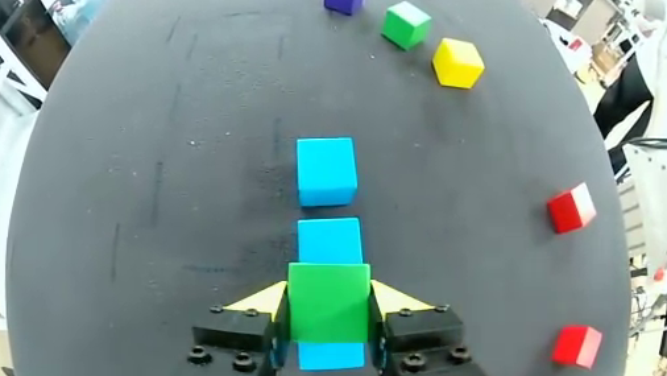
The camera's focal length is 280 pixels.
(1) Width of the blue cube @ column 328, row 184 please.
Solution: 3.0 centimeters
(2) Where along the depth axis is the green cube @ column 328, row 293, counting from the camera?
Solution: 10.0 centimeters
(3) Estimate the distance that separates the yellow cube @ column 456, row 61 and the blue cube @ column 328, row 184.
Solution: 14.4 centimeters
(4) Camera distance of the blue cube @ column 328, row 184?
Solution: 14.3 centimeters
